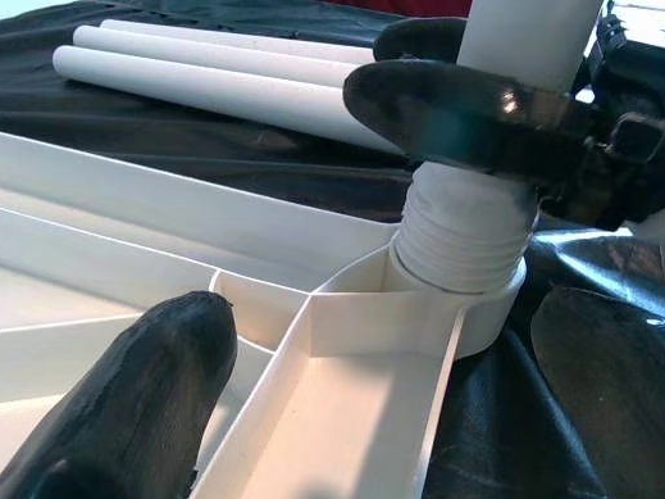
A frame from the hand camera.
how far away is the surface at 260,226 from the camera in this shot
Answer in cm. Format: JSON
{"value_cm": 24.1}
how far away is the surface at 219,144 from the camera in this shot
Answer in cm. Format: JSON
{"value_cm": 35.2}
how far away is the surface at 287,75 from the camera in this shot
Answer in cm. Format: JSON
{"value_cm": 37.3}
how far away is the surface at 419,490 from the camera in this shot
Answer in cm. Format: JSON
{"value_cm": 13.2}
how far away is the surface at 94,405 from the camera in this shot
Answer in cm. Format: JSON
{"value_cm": 6.3}
